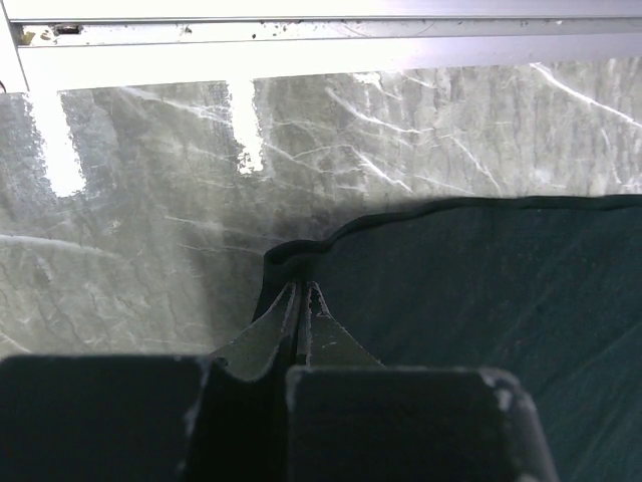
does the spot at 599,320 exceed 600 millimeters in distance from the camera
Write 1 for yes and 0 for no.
0

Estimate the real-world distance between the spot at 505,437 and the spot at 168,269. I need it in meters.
0.169 meters

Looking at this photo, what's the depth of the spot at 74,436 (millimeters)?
30 millimeters

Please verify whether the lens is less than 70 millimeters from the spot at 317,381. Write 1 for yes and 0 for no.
1

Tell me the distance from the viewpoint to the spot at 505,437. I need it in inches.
1.2 inches

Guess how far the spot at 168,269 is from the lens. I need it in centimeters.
17.8 centimeters

